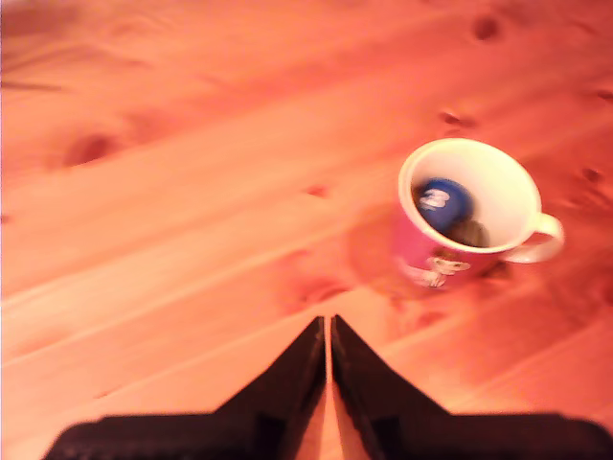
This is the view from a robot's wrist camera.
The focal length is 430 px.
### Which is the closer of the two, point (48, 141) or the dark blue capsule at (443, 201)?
dark blue capsule at (443, 201)

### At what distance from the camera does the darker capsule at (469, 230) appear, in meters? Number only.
0.301

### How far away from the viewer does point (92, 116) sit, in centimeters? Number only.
38.9

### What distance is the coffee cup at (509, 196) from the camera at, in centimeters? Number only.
28.1

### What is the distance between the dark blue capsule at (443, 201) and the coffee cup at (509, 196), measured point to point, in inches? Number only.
1.6

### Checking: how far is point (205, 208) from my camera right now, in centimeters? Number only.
34.9

